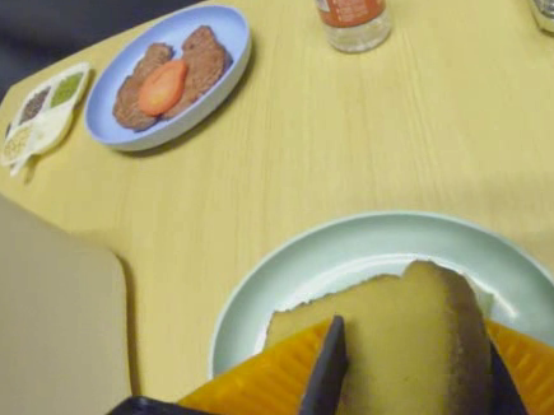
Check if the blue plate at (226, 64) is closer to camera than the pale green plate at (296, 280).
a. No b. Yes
a. No
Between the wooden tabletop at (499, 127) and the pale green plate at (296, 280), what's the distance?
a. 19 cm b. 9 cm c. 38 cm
a. 19 cm
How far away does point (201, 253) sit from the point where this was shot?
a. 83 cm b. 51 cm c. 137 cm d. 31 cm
d. 31 cm
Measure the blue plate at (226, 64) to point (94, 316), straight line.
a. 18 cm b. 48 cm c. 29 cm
c. 29 cm
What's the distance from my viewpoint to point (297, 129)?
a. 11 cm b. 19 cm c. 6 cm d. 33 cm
d. 33 cm
